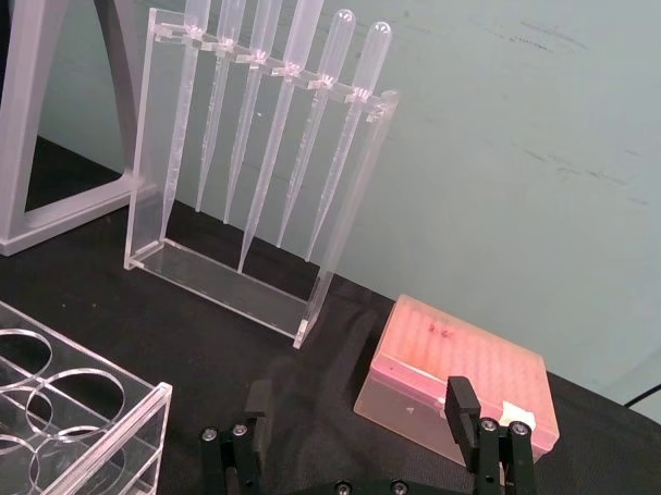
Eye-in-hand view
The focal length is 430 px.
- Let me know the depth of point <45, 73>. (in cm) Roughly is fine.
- Estimated at 28 centimeters.
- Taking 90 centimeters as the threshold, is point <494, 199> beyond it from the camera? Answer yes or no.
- no
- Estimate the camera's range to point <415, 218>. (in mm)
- 691 millimeters or so.
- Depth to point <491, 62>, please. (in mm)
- 571 millimeters from the camera.
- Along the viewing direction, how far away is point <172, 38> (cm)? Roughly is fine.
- About 27 centimeters from the camera.
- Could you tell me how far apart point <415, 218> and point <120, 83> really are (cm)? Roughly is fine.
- They're about 46 centimeters apart.
